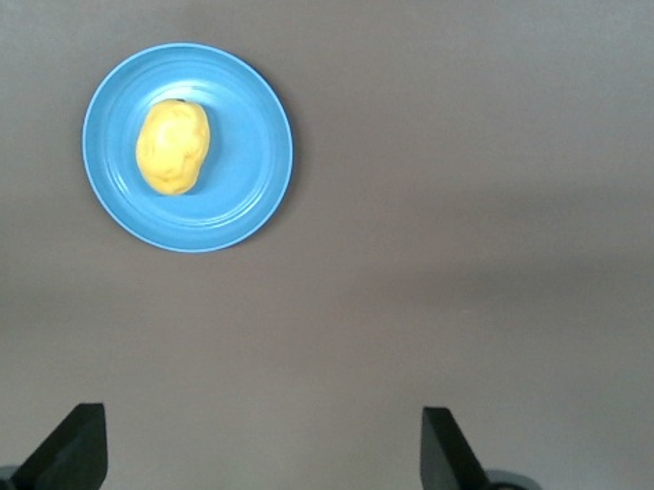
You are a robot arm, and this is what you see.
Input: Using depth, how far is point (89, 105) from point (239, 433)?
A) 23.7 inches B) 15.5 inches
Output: B
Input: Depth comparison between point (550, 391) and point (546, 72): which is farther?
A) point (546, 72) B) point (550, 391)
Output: B
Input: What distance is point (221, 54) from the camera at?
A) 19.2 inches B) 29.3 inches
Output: A
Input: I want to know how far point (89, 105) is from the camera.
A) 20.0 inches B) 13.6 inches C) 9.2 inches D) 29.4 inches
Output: A
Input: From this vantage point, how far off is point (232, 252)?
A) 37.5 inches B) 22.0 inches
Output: B
